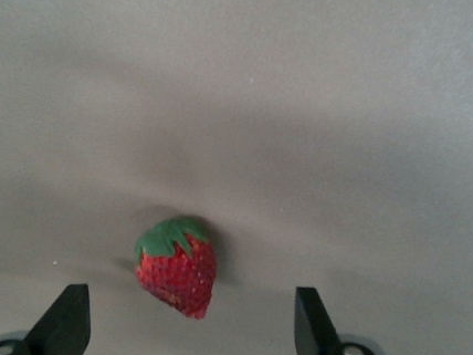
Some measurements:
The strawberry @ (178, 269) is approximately 3.1 cm in width.
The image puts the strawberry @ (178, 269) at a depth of 15.8 cm.
